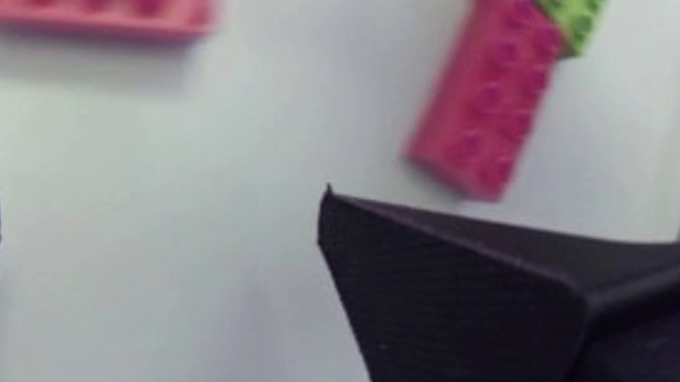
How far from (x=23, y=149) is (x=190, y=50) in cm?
5.5

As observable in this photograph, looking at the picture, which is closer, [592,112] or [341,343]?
[341,343]

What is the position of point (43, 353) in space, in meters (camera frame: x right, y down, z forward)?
(-0.080, 0.051, 0.141)

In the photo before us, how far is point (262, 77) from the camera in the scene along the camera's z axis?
0.16 meters

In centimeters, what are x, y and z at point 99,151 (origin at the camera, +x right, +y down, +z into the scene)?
(-6.4, -1.0, 14.1)

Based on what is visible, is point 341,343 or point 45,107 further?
point 341,343

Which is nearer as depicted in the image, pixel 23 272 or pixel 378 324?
pixel 378 324

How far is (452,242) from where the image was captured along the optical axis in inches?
3.17

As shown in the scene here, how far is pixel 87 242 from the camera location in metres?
0.14

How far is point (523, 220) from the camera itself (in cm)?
20.3

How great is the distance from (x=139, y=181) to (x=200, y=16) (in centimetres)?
4.9

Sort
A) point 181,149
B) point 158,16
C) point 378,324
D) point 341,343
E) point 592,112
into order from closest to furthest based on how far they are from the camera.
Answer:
point 378,324
point 158,16
point 181,149
point 341,343
point 592,112

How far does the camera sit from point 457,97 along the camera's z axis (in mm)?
167

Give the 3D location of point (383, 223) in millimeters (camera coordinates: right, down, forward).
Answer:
(8, 6, 99)

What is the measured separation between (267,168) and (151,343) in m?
0.06

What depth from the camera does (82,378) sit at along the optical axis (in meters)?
0.15

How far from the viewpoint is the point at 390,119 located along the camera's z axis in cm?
17.6

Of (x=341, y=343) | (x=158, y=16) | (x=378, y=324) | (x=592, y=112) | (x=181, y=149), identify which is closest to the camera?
(x=378, y=324)

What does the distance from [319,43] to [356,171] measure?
0.04 meters

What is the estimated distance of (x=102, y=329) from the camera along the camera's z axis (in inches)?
5.78

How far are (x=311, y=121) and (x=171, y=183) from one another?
1.76 inches

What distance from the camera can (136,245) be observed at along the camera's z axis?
0.15 meters
